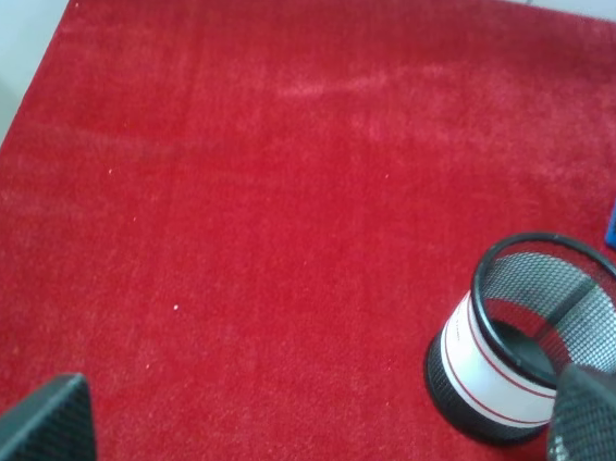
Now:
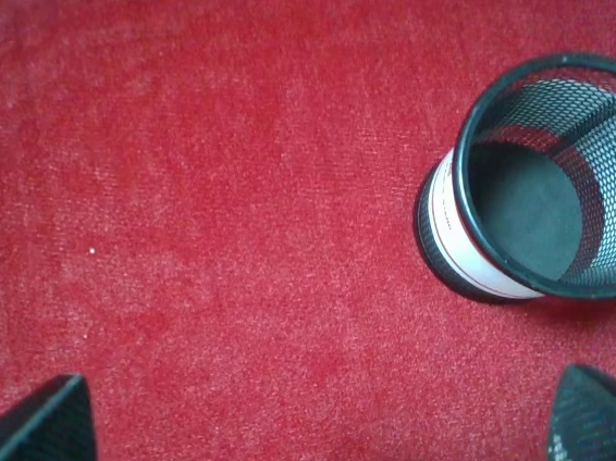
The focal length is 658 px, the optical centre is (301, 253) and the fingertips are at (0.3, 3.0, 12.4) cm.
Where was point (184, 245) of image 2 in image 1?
[245, 324]
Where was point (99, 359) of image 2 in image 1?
[151, 387]
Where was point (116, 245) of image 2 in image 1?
[195, 309]
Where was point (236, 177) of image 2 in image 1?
[298, 290]
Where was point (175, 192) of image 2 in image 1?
[250, 287]
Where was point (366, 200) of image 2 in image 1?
[391, 334]
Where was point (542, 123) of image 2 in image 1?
[534, 303]
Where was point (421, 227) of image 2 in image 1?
[431, 360]
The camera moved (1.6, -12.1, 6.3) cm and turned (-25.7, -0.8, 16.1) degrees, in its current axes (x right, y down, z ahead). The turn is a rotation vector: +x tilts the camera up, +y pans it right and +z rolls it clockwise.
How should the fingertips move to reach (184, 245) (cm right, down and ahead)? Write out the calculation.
Match in image 1: (245, 324)
Lens distortion: small
Corrected for the turn = (245, 324) rotated by (25.7, 0.8, -16.1) degrees = (231, 36)
Parallax in y = 36 - 245 = -209 px
Pixels from centre = 36 - 253 = -217 px
Depth = (focal length * move down - pixels from centre * move ahead) / parallax = (658 * (-12.1) - (-217) * 6.3) / (-209) = (-7961.8 - (-1367.1)) / (-209) = -6594.7 / (-209) = 31.6 cm
Right of the camera = (x - centre x) * depth / focal length = (184 - 301) * 31.6 / 658 = -5.6 cm
Down from the camera = (y - centre y) * depth / focal length = (245 - 253) * 31.6 / 658 = -0.4 cm
From the fingertips = (right, down, depth) - fingertips = (-5.6, -0.4, 31.6) - (0.3, 3.0, 12.4) = (-5.9, -3.4, 19.2) cm
Between the fingers? no
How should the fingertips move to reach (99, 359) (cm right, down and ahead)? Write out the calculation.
Match in image 1: (151, 387)
Lens distortion: small
Corrected for the turn = (151, 387) rotated by (25.7, 0.8, -16.1) degrees = (162, 126)
Parallax in y = 126 - 359 = -233 px
Pixels from centre = 126 - 253 = -127 px
Depth = (focal length * move down - pixels from centre * move ahead) / parallax = (658 * (-12.1) - (-127) * 6.3) / (-233) = (-7961.8 - (-800.1)) / (-233) = -7161.7 / (-233) = 30.7 cm
Right of the camera = (x - centre x) * depth / focal length = (99 - 301) * 30.7 / 658 = -9.4 cm
Down from the camera = (y - centre y) * depth / focal length = (359 - 253) * 30.7 / 658 = 4.9 cm
From the fingertips = (right, down, depth) - fingertips = (-9.4, 4.9, 30.7) - (0.3, 3.0, 12.4) = (-9.7, 1.9, 18.3) cm
Between the fingers? no
